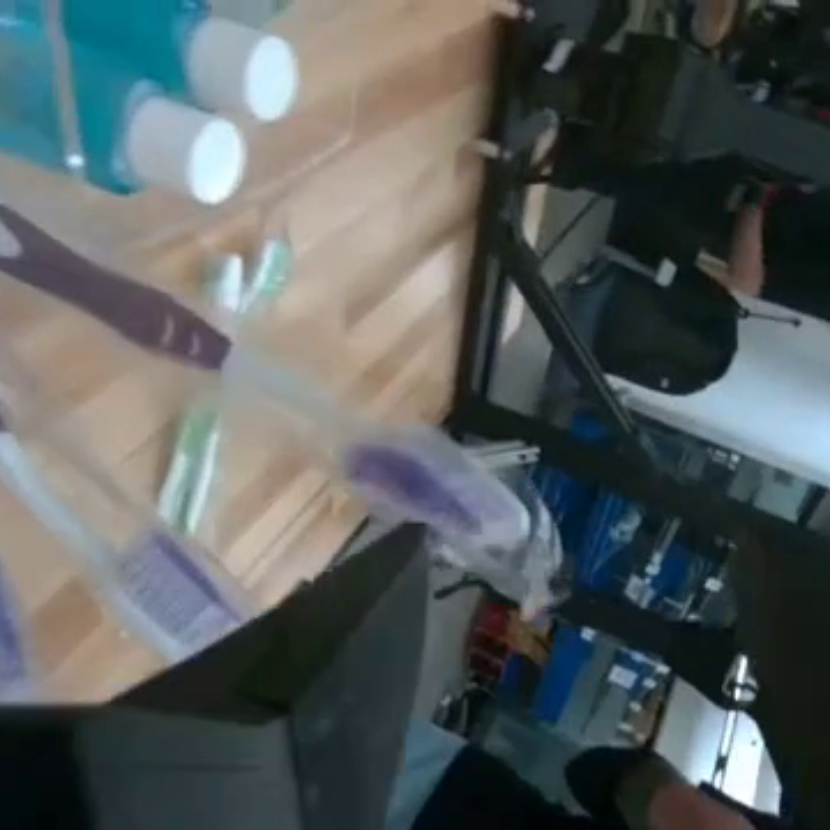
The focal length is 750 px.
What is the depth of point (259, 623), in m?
0.071
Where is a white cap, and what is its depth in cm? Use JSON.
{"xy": [185, 146], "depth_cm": 18.9}
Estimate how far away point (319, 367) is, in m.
0.501
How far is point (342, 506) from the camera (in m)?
0.632
